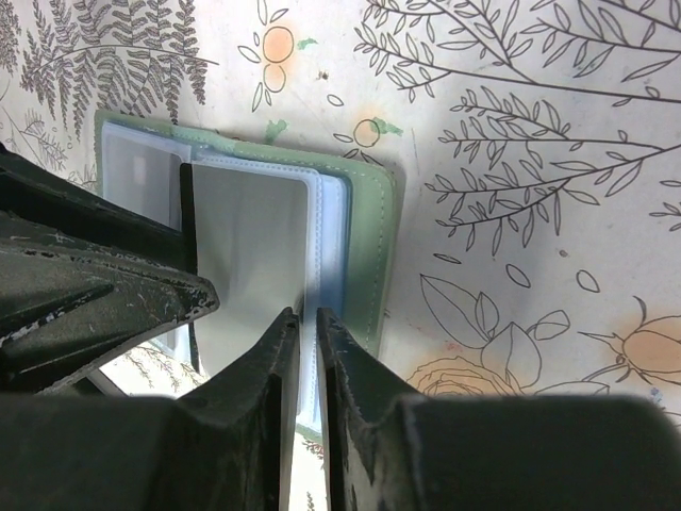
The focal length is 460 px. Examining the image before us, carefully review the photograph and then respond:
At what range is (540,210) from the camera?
11.4cm

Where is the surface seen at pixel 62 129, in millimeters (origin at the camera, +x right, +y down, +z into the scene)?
(-146, -66, 231)

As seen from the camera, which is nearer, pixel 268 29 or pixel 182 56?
pixel 268 29

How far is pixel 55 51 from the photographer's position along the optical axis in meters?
0.219

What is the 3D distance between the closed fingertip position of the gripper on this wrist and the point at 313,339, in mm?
11

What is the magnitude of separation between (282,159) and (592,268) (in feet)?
0.307

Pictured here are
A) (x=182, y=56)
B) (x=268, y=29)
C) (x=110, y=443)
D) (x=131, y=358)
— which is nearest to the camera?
(x=110, y=443)

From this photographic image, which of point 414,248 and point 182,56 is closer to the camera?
point 414,248

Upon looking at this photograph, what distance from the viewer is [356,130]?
136 mm

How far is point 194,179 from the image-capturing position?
16.6cm

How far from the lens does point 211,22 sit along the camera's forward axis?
0.159 meters

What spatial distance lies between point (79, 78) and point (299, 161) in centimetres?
14.1

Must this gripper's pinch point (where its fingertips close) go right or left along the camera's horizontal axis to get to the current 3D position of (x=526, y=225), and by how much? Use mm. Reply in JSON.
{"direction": "right", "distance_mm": 56}

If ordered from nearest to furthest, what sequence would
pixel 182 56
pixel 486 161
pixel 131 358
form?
pixel 486 161, pixel 182 56, pixel 131 358

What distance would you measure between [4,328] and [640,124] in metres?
0.173

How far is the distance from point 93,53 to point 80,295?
0.126 metres

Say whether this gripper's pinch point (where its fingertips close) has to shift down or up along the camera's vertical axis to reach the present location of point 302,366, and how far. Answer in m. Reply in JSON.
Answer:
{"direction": "down", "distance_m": 0.019}

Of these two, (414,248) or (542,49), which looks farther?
(414,248)

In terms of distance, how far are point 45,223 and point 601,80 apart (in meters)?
0.165

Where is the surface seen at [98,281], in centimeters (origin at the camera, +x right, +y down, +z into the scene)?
(-7.5, 0.8, 13.8)

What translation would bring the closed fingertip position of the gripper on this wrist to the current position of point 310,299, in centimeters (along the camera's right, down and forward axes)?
(0.0, -0.5, 0.3)

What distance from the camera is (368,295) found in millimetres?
144

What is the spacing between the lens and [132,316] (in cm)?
14.7

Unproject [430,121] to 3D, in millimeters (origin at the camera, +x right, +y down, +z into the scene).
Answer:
(24, -35, 124)

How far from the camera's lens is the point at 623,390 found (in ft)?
0.367

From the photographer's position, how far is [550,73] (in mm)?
106
